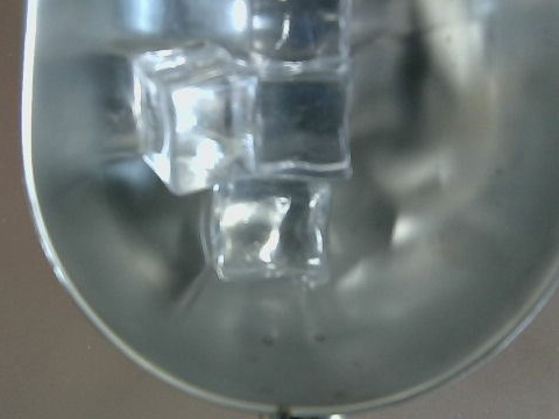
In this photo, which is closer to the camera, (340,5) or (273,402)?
(273,402)

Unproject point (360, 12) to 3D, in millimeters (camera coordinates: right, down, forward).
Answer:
(17, -41, 111)

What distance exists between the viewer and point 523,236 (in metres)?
0.114

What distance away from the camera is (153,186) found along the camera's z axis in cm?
10.4

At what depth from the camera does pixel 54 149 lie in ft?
0.352

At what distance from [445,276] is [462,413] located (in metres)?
0.273

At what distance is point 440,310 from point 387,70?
5.1cm

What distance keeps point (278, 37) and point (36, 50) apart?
5.0cm

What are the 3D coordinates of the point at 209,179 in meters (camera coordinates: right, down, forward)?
(-0.013, -0.006, 0.100)

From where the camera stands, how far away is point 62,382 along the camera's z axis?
12.84 inches

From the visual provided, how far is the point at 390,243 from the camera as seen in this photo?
107 mm

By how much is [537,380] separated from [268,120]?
0.312 m

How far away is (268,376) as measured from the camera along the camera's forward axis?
8.3cm

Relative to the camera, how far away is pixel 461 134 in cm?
11.9

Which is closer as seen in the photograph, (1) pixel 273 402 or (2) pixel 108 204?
(1) pixel 273 402

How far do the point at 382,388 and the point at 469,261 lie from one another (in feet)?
0.119

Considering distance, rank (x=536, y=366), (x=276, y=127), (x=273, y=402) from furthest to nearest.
(x=536, y=366) > (x=276, y=127) > (x=273, y=402)

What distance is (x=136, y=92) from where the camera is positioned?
0.103m

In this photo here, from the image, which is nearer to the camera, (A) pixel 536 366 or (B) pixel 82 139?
(B) pixel 82 139

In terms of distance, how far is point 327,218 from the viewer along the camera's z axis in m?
0.104

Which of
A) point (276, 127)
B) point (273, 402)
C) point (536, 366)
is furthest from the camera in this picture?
point (536, 366)

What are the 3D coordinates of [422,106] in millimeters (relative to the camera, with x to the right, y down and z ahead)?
(31, -22, 117)
